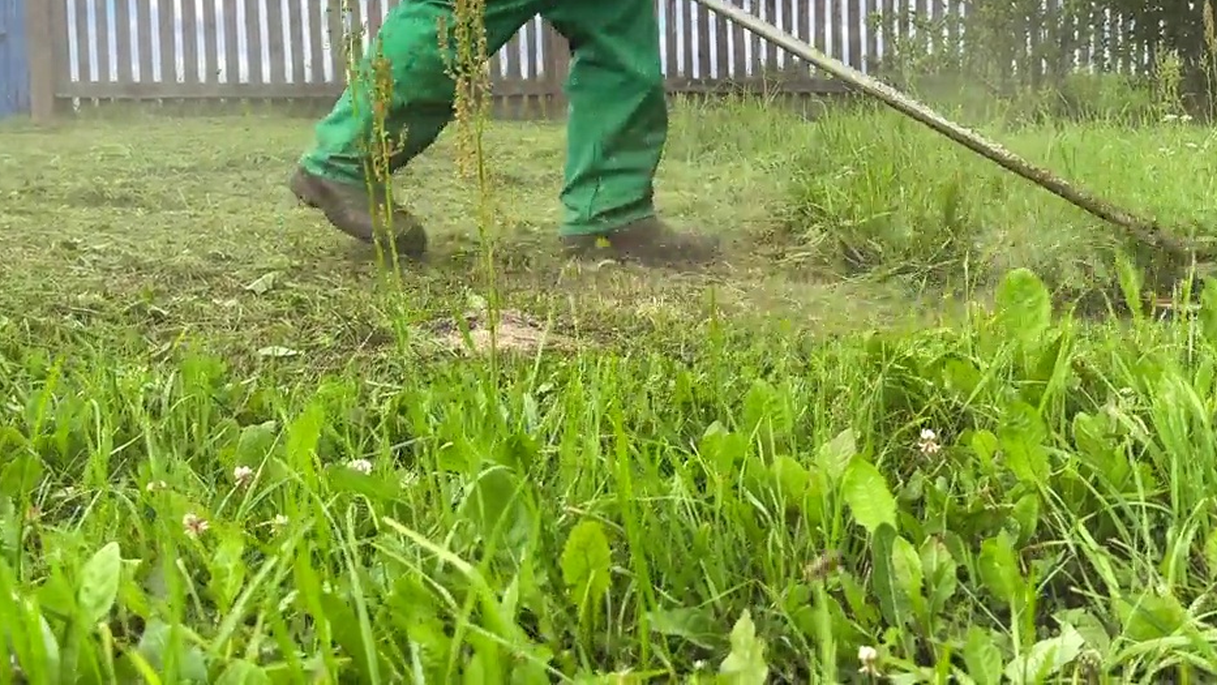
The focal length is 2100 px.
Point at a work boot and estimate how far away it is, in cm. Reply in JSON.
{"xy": [645, 244], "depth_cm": 357.8}
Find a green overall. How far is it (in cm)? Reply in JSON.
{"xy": [511, 3], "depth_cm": 363.9}
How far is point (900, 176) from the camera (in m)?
3.75
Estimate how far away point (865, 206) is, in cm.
367.1
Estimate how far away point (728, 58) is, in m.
3.93
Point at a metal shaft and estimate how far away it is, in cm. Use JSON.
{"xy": [823, 60], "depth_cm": 368.6}
